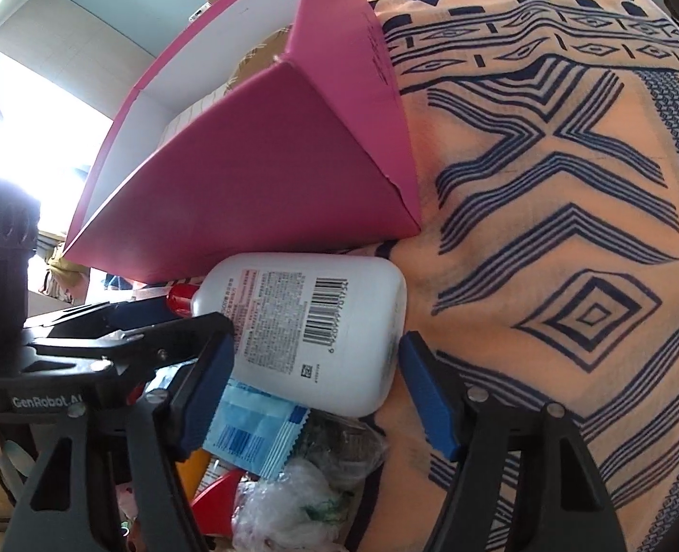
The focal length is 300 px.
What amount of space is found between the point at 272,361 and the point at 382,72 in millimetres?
157

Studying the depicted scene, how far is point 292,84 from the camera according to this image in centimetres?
5.7

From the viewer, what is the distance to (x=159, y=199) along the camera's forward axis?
10.5 cm

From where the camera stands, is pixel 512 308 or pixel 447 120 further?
pixel 447 120

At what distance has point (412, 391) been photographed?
0.099 metres

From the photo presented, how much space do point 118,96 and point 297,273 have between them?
2.724 m

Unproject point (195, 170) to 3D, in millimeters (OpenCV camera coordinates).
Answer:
(-50, -36, 89)

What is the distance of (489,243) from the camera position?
0.386ft

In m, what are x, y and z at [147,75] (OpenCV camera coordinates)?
(-0.229, -0.244, 0.239)

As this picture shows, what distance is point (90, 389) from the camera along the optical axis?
65mm

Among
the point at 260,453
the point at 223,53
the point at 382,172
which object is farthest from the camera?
the point at 223,53

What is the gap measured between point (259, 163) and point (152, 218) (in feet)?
0.243

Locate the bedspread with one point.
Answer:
(565, 201)

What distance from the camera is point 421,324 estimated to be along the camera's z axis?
0.127 meters

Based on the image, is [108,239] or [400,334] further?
[108,239]

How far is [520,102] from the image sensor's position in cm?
12.2

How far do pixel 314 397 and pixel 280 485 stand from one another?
0.140 feet

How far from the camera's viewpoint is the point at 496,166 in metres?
0.123
